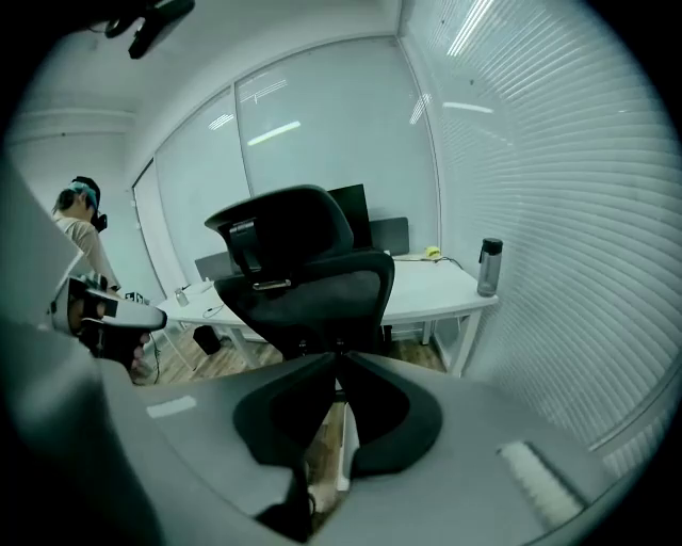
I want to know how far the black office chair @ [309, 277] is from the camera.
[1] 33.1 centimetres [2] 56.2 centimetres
1
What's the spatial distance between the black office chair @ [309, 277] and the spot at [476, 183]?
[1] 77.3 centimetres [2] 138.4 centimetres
1
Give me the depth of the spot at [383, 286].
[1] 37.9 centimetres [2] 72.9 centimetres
1
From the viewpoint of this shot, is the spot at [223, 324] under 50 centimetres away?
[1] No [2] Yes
1
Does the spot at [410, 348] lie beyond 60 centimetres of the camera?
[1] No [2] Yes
2
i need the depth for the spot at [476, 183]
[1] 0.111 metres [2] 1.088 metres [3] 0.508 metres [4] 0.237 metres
3
